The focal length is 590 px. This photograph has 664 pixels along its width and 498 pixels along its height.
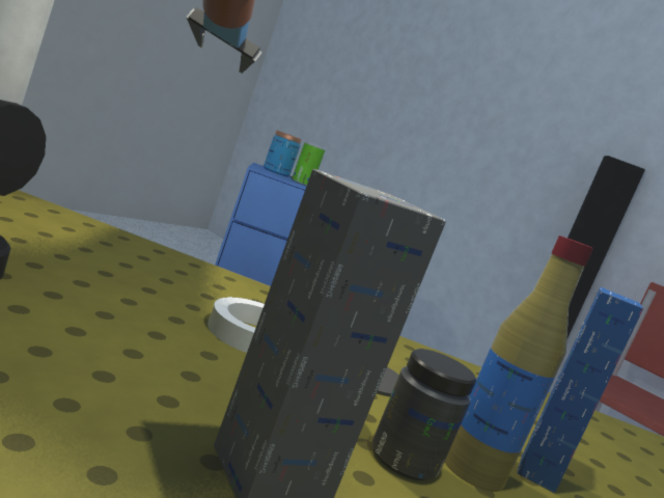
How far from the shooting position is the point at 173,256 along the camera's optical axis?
0.867m

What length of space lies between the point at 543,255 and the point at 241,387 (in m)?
2.607

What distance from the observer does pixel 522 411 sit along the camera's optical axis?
1.665 feet

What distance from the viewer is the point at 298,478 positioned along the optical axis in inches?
15.27

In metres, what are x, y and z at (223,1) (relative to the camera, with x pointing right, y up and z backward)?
(-0.128, 0.292, -0.694)

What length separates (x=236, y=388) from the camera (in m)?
0.424

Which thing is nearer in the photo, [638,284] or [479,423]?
[479,423]

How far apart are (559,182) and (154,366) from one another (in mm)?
2604

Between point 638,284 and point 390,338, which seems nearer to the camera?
point 390,338

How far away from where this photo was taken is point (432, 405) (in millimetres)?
475

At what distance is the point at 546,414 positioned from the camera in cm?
56.5

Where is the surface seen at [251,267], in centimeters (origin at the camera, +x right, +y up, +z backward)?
(-23.4, -5.3, -171.1)

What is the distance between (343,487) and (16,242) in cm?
49.2

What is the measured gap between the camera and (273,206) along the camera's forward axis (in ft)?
5.509

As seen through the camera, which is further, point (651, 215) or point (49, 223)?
point (651, 215)

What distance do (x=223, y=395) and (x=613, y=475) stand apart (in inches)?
17.91

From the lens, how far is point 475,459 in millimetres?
519
